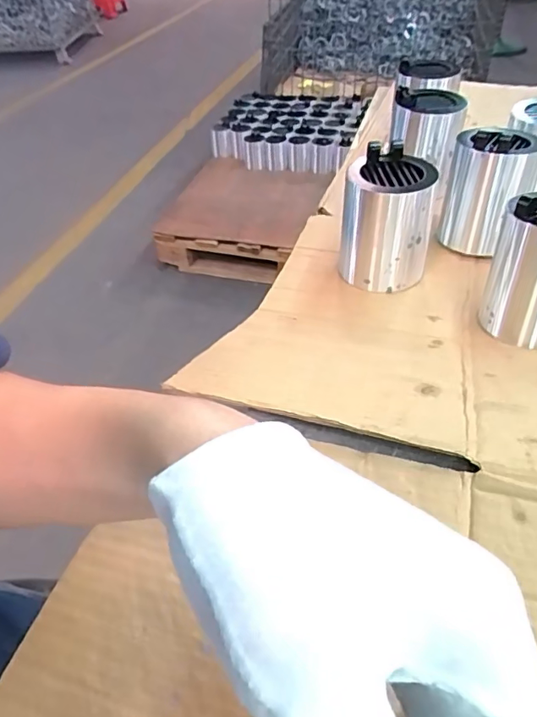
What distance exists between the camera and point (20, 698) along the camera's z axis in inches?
9.37

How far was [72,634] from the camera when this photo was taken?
256 millimetres

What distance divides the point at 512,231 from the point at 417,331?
11.6 cm

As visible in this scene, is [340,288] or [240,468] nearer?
[240,468]

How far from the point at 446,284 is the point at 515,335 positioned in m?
0.111

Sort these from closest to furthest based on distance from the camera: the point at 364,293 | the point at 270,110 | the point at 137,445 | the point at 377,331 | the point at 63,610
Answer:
the point at 137,445
the point at 63,610
the point at 377,331
the point at 364,293
the point at 270,110

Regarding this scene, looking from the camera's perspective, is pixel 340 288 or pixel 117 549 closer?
pixel 117 549

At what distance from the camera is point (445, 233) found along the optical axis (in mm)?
602

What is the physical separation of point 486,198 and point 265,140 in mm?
1829

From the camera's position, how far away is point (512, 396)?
0.359 m

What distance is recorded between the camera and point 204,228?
1865 mm

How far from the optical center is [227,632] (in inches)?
4.21

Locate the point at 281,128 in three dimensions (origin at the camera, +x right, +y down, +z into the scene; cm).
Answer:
(5.5, -100.6, 228.4)

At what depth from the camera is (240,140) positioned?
7.345 ft

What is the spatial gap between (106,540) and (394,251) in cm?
37.6

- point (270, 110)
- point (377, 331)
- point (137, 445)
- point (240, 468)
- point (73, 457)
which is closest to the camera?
point (240, 468)

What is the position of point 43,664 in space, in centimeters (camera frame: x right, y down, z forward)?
(-10.9, 14.8, 24.8)

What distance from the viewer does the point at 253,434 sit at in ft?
0.496

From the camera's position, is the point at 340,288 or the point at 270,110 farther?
the point at 270,110

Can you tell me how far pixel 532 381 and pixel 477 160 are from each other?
261 mm

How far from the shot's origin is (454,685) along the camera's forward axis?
0.113 m

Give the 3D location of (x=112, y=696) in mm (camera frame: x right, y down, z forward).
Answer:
(-72, 156, 236)

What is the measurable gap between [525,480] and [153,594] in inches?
8.37
